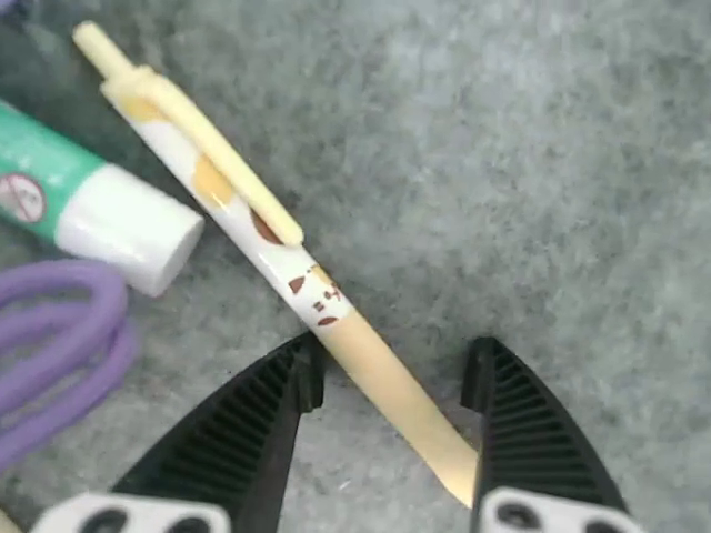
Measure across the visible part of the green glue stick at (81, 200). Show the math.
Physical size ≈ 1.9 cm
Endpoints: (56, 246), (104, 161)
Size in the image = √((104 - 56)² + (246 - 161)²) = 98 px
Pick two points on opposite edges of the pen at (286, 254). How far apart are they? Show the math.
Physical size ≈ 1.1 cm
Endpoints: (263, 275), (301, 242)
Size in the image = √((301 - 263)² + (275 - 242)²) = 50 px
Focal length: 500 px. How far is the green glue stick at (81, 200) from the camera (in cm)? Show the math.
Distance from the camera = focal length · physical size / size in the image = 500 · 1.9 / 98 = 9.7 cm
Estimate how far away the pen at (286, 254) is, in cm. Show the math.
Distance from the camera = focal length · physical size / size in the image = 500 · 1.1 / 50 = 11.0 cm
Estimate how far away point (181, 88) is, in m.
0.105
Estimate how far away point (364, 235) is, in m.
0.114
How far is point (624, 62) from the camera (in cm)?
10.8
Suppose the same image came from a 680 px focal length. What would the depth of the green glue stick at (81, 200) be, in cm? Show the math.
Distance from the camera = focal length · physical size / size in the image = 680 · 1.9 / 98 = 13.2 cm
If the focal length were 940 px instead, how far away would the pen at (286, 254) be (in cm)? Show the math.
Distance from the camera = focal length · physical size / size in the image = 940 · 1.1 / 50 = 20.7 cm
